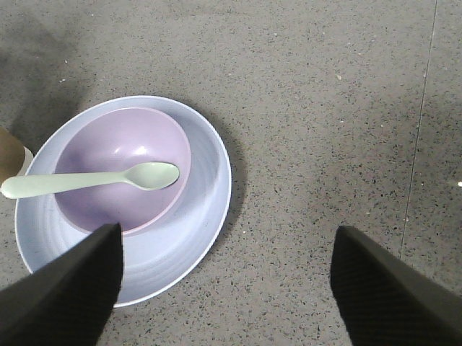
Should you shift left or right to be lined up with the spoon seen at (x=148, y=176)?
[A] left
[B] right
[A]
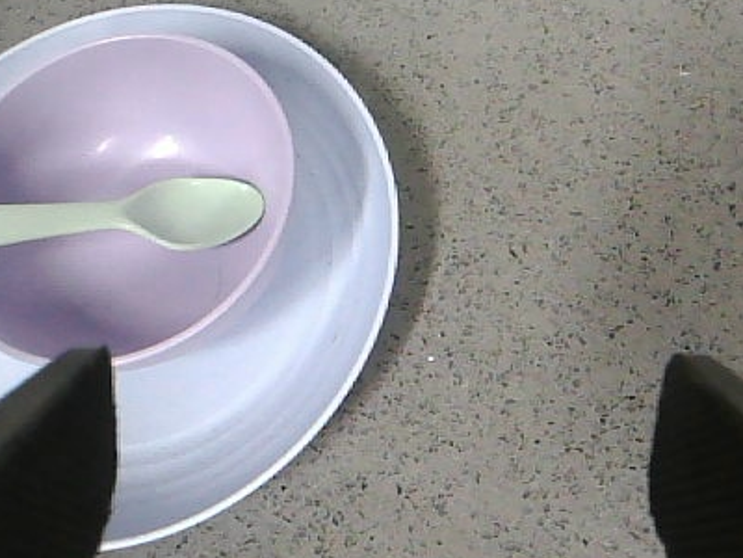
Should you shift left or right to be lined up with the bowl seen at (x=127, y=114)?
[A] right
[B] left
[B]
